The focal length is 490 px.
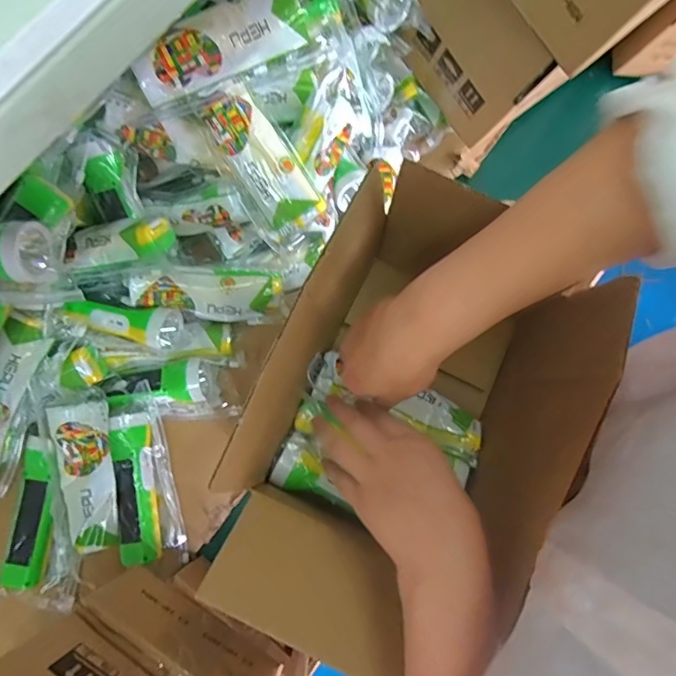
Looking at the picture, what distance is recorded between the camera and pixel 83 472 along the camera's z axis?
54.2 cm

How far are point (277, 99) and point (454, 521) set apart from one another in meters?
0.48

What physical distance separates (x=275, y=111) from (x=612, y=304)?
16.21 inches

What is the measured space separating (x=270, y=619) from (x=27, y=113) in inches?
12.72

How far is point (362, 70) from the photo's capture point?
57.8 centimetres

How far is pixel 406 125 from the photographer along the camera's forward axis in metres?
0.66

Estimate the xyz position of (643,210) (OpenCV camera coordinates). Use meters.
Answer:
(0.151, -0.063, 0.240)

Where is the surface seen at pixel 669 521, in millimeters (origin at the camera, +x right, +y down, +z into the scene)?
(127, 71, 187)

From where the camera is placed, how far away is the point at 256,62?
480mm

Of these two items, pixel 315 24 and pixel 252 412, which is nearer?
pixel 252 412

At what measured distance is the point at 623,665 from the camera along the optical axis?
0.592 ft

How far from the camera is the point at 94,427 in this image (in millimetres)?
537

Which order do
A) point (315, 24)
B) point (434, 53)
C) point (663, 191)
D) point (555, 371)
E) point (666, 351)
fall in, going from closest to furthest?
1. point (663, 191)
2. point (666, 351)
3. point (555, 371)
4. point (315, 24)
5. point (434, 53)

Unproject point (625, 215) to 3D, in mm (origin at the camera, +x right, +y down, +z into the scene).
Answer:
(145, -62, 246)

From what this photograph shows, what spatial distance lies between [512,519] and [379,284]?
0.28 m

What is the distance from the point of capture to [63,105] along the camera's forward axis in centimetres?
22.2

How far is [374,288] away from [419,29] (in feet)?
1.06

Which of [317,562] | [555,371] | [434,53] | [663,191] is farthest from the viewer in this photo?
[434,53]

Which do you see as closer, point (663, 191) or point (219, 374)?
point (663, 191)

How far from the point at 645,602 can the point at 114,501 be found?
0.53 metres

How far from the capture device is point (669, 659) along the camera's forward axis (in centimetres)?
16.9

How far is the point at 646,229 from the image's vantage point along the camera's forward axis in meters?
0.24

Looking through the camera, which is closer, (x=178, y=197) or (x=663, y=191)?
(x=663, y=191)
